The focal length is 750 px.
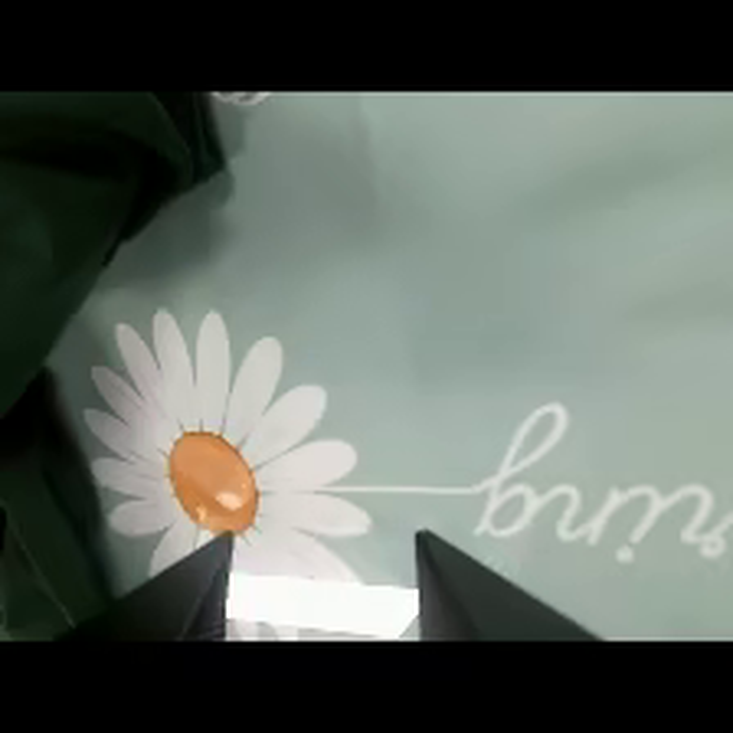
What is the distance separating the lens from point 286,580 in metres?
0.267

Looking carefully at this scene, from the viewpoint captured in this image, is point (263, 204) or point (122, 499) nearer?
point (263, 204)

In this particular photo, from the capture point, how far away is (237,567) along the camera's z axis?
27.9cm

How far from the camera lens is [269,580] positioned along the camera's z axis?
0.272 metres

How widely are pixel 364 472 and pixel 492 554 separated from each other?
0.147 ft

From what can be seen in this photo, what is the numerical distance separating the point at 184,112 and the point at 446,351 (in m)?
0.102

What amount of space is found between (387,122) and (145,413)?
0.459 feet

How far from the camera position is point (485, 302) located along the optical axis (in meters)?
0.192

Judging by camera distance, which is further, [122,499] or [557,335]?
[122,499]

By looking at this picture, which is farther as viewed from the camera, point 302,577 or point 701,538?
point 302,577

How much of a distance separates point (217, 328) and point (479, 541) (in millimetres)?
106

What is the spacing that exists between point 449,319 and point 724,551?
0.087m

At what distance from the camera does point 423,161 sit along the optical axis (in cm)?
18.9

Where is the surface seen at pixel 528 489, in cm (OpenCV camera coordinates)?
(5.7, 2.2, 20.4)

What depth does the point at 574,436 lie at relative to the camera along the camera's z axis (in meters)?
0.192

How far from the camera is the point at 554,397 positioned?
191 mm

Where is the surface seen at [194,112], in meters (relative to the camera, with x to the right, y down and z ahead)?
(-0.035, -0.085, 0.215)

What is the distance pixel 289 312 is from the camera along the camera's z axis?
0.740 ft

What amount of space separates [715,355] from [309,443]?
118 mm

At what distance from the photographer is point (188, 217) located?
0.236 metres

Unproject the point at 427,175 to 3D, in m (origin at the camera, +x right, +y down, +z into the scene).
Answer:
(0.027, -0.059, 0.190)
